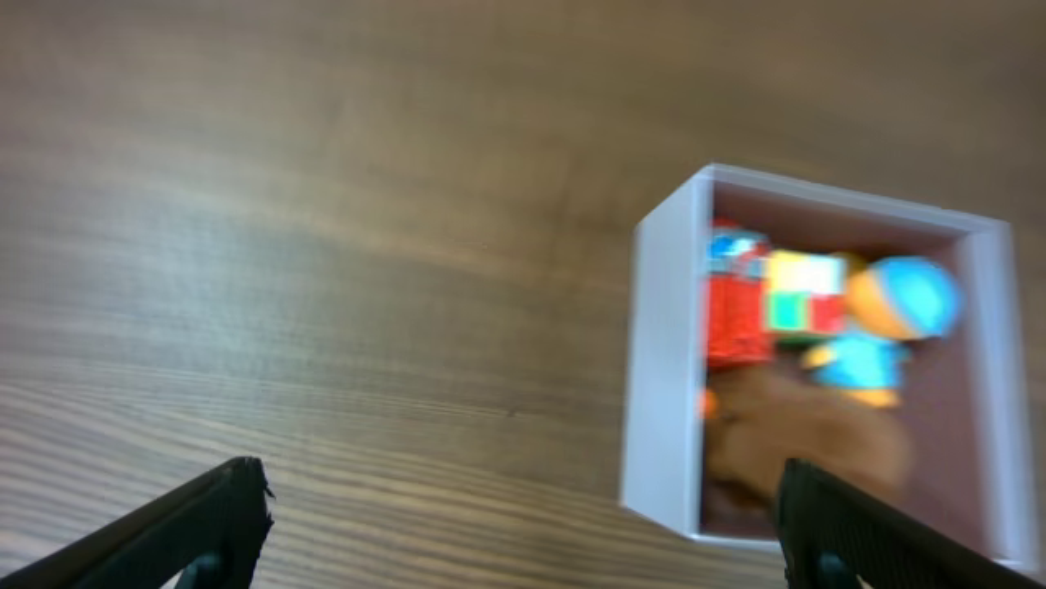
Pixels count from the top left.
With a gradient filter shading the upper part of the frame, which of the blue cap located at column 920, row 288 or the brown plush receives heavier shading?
The blue cap.

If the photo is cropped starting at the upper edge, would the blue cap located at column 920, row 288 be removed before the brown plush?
Yes.

